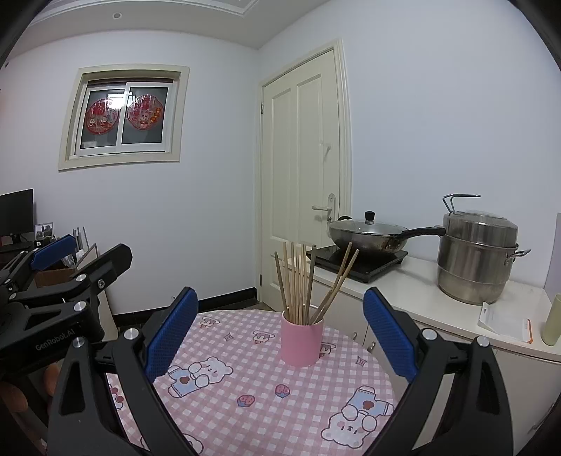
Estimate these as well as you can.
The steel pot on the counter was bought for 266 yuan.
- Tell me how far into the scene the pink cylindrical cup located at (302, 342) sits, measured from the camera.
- 35.2 centimeters
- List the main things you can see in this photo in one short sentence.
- A patterned tablecloth, a cup of sticks, a lidded pan on a stove, a steel pot, a door and a window are in view.
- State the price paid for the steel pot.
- 266 yuan
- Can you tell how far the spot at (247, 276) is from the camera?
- 198.2 centimeters
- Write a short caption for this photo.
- Robot gripper facing a cup of sticks
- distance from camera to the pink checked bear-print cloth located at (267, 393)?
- 29.6 centimeters
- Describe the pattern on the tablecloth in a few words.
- pink and white checks with cartoon animals
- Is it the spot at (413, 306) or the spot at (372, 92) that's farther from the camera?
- The spot at (372, 92)
